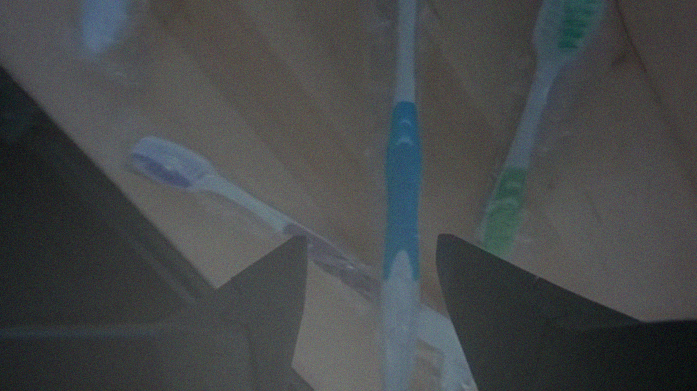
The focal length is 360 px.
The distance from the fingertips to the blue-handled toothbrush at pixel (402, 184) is 2.3 cm.
